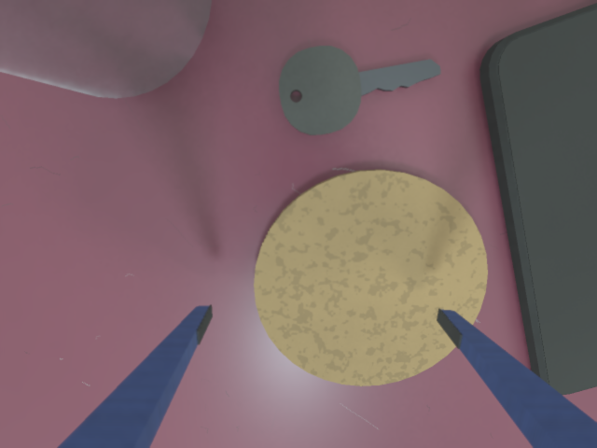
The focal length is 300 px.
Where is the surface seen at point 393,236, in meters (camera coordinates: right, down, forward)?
(0.035, 0.005, 0.112)

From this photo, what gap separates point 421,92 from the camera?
0.10 meters

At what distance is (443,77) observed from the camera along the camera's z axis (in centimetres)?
10.3

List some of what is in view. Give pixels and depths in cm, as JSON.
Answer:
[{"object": "key", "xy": [338, 87], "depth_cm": 10.0}, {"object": "coaster", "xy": [368, 276], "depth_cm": 11.6}]

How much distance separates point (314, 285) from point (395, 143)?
60 mm

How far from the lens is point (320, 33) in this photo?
9.9 centimetres

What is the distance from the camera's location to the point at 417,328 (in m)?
0.12

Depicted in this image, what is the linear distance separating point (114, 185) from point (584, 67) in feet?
0.53

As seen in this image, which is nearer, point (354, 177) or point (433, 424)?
point (354, 177)

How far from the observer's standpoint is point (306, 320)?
0.395 feet

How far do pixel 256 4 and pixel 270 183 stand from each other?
0.189ft

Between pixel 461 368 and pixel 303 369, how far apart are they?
69 millimetres

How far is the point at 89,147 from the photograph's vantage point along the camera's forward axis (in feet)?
0.35

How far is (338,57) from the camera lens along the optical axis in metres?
0.10

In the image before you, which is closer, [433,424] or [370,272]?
[370,272]

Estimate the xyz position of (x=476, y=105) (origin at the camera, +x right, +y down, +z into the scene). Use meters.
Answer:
(0.062, -0.041, 0.105)

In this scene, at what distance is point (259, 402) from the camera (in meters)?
0.14
